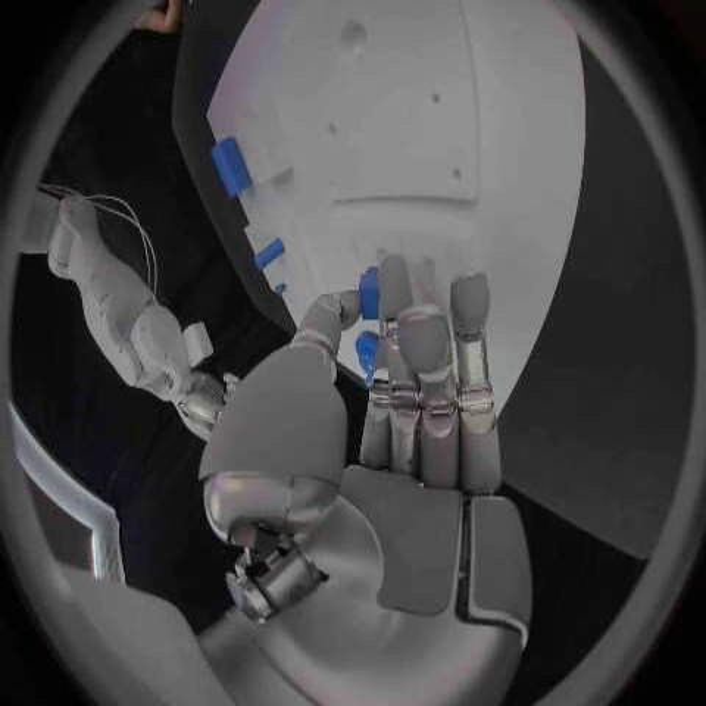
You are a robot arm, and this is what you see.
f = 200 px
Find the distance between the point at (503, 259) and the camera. Roughly 90 mm
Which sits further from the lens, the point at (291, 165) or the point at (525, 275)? The point at (291, 165)
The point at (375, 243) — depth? Roughly 140 mm
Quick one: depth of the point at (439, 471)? Roughly 73 mm
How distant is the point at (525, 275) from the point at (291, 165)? Roughly 192 mm
